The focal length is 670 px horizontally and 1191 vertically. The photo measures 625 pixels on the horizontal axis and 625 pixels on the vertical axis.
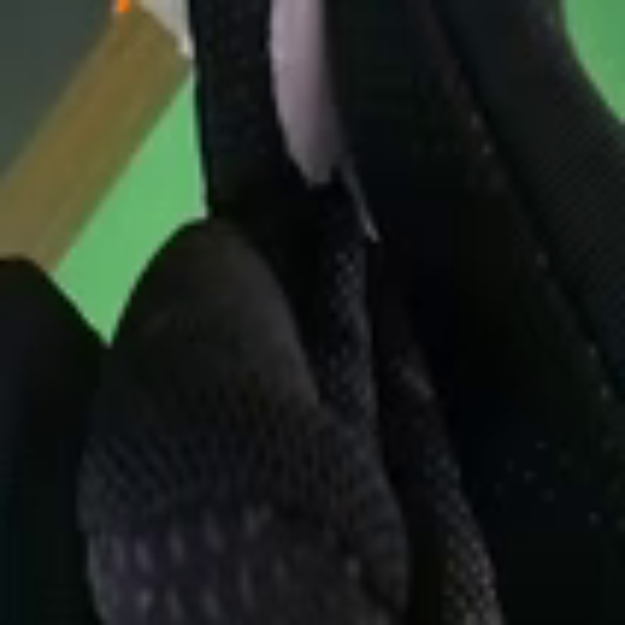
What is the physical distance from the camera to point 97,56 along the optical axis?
0.266 meters

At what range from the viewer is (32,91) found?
234mm

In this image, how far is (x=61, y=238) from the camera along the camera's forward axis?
13.76 inches

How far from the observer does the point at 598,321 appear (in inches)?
2.47

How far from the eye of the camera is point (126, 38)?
0.280 metres

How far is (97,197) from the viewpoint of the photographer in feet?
1.197

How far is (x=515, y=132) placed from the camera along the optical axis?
6.6cm

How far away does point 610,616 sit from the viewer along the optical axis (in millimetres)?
61
